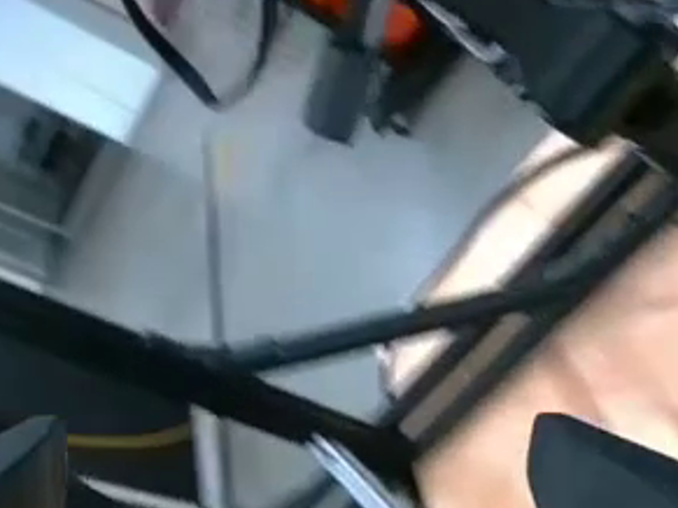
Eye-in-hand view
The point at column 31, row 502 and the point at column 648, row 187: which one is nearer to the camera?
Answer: The point at column 31, row 502.
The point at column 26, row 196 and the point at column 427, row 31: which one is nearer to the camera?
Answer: The point at column 427, row 31.
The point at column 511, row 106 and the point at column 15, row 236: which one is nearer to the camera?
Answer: The point at column 511, row 106.
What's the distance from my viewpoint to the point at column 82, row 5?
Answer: ~17.0 feet.
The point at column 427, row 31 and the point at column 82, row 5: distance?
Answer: ~11.2 feet.
